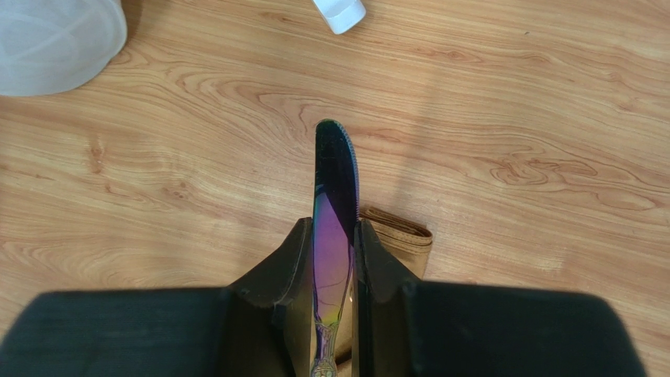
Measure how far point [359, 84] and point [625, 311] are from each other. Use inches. About 11.6 in.
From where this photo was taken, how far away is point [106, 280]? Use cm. About 33.9 cm.
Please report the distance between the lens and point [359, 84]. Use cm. About 28.5 cm.
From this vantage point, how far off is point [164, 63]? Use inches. About 11.9 in.
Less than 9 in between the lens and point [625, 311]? No.
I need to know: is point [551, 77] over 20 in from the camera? No.
